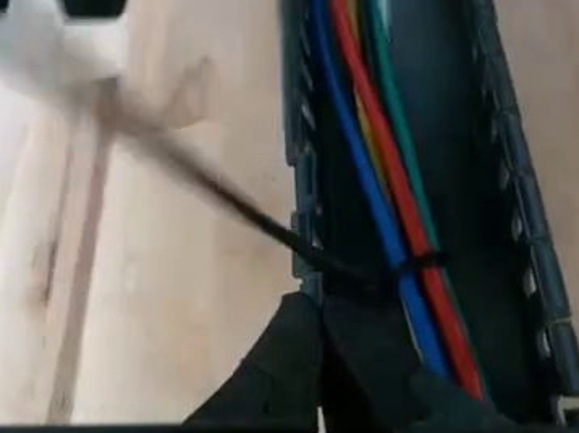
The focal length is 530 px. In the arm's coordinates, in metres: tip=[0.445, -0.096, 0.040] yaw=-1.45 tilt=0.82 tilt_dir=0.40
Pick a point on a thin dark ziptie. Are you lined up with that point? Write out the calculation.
Thin dark ziptie: at (403, 265)
Going straight down, the gripper lands at: (356, 359)
Gap right in the picture ~ 0.017 m
Gap up in the picture ~ 0.017 m
Picture right, in the arm's axes = (cos(yaw), sin(yaw)) = (cos(-1.45), sin(-1.45)) = (0.121, -0.993)
Picture up, in the arm's axes = (-sin(yaw), cos(yaw)) = (0.993, 0.121)
Move = gap right * picture right + gap up * picture up = 0.017 * (0.121, -0.993) + 0.017 * (0.993, 0.121) = (0.019, -0.015) m
New position = tip + move = (0.445, -0.096) + (0.019, -0.015) = (0.464, -0.111) m
Distance to move = sqrt(0.019**2 + (-0.015)**2) = 0.024 m
Lined up (within 0.02 m)? 0.024 >= 0.02, so no
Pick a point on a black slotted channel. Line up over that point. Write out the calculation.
Black slotted channel: at (507, 178)
Going straight down, the gripper lands at: (356, 359)
Gap right in the picture ~ 0.045 m
Gap up in the picture ~ 0.041 m
Picture right, in the arm's axes = (cos(yaw), sin(yaw)) = (cos(-1.45), sin(-1.45)) = (0.121, -0.993)
Picture up, in the arm's axes = (-sin(yaw), cos(yaw)) = (0.993, 0.121)
Move = gap right * picture right + gap up * picture up = 0.045 * (0.121, -0.993) + 0.041 * (0.993, 0.121) = (0.046, -0.040) m
New position = tip + move = (0.445, -0.096) + (0.046, -0.040) = (0.491, -0.136) m
Distance to move = sqrt(0.046**2 + (-0.040)**2) = 0.061 m
Already lined up (within 0.02 m)? 0.061 >= 0.02, so no
